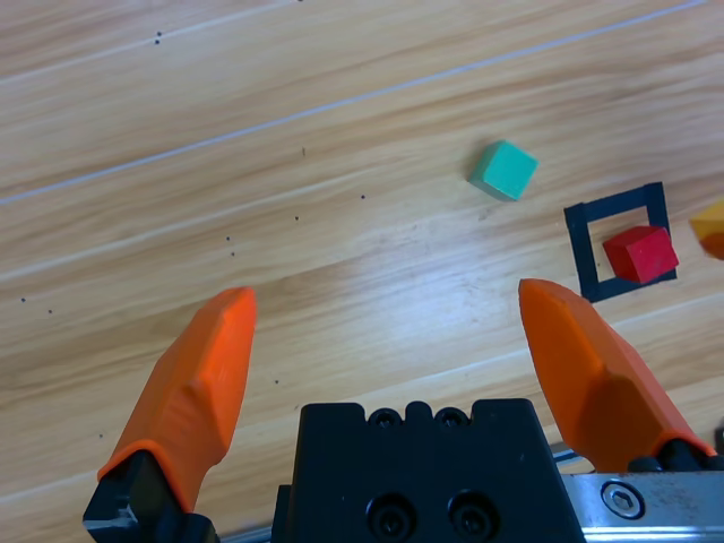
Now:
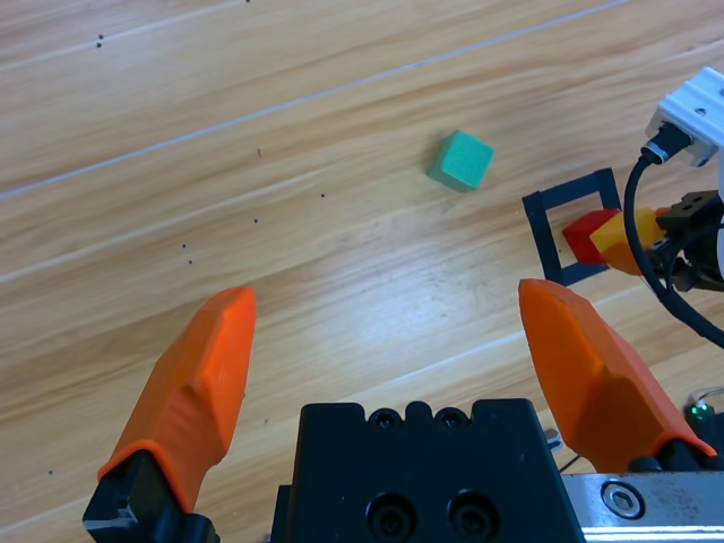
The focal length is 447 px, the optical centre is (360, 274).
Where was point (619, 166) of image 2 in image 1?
[670, 181]
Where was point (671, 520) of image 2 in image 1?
on the gripper
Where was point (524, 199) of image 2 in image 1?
[566, 210]
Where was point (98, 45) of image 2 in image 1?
[157, 42]
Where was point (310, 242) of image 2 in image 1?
[348, 242]
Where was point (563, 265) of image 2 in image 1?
[601, 279]
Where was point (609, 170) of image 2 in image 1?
[659, 184]
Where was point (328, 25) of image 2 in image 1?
[379, 26]
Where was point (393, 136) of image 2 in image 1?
[436, 140]
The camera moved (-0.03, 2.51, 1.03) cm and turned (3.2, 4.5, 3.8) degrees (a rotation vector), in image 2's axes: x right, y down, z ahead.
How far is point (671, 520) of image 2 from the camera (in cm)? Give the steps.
Match in image 1: it moves with the camera, so can't triangulate
Depth ≈ 6.5 cm
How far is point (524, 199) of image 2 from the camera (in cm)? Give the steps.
Match in image 1: (566, 210)
Lens distortion: small
With the camera's turn undone = (566, 210) rotated by (-3.2, -4.5, -3.8) degrees = (520, 225)
Shift in y = 225 − 199 = 26 px
Pixels from centre = 225 − 274 = -49 px
Depth = (focal length × move down − pixels from centre × move ahead) ÷ shift = (447 × 2.51 − (-49) × 1.03) ÷ 26 = (1121.97 − (-50.47)) ÷ 26 = 1172.44 ÷ 26 = 45.1 cm
